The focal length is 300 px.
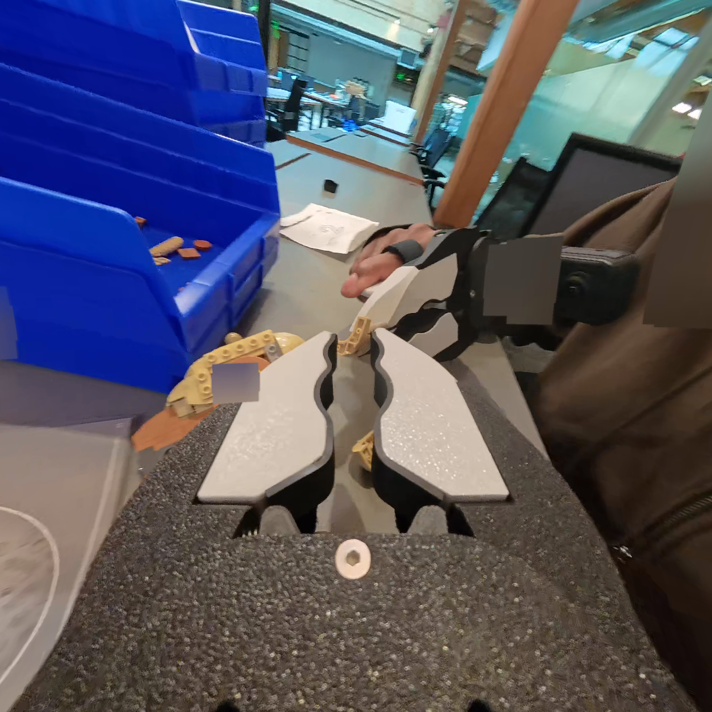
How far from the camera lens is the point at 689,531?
0.597ft

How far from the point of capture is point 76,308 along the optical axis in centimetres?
15.6

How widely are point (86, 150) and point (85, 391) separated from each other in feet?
0.802

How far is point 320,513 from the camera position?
17.9 cm

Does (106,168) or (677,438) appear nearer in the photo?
(677,438)

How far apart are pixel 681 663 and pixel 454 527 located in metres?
0.250

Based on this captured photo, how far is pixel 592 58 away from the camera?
10.516 ft

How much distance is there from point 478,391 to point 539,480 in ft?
0.832

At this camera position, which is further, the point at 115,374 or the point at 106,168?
the point at 106,168

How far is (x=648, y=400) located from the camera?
9.23 inches

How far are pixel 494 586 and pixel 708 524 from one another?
0.763ft

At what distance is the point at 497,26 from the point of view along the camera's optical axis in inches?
185.26

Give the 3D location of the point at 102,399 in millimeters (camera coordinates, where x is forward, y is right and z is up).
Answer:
(195, -166, -28)

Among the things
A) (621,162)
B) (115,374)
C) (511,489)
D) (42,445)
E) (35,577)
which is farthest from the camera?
(621,162)

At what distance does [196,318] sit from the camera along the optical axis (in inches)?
6.83

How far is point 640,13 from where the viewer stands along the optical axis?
2955 millimetres

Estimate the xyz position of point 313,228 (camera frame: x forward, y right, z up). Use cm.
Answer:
(50.8, -7.2, 21.6)
